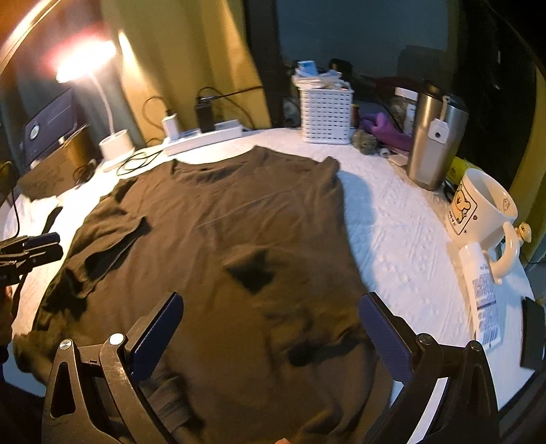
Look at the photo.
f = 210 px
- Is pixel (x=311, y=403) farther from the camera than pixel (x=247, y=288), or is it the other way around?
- pixel (x=247, y=288)
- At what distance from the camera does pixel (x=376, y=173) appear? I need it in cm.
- about 30.2 cm
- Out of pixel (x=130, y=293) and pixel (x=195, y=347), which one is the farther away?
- pixel (x=130, y=293)
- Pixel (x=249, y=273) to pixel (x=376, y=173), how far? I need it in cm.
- about 25.9 cm
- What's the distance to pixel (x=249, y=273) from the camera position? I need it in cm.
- about 19.0 cm
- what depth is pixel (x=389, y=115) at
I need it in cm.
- about 31.2 cm
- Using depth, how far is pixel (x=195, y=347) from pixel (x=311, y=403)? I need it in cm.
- about 10.5 cm
